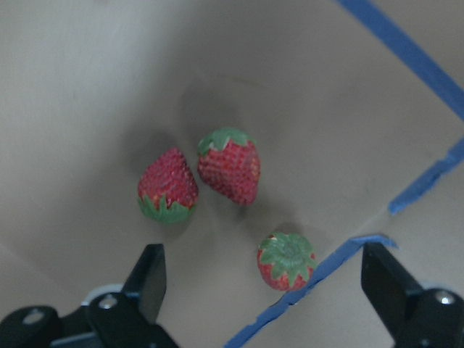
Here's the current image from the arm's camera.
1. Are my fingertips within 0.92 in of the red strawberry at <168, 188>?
no
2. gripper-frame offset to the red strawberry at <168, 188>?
1.8 in to the left, 1.1 in up, 0.6 in forward
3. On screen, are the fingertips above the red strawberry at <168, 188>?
no
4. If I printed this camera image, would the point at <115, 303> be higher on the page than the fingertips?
no
